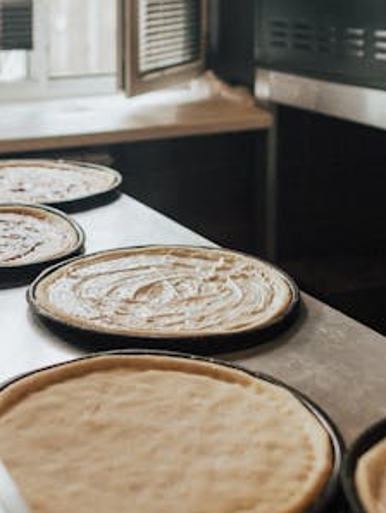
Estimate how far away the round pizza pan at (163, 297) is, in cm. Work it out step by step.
Endpoints: (27, 297), (301, 297)
Actual span: about 39.6 cm
Span in pixels = 301 - 27 = 274 px
Focal length: about 1000 px
Distance = focal length * actual span / span in pixels = 1000 * 39.6 / 274 = 144.5 cm
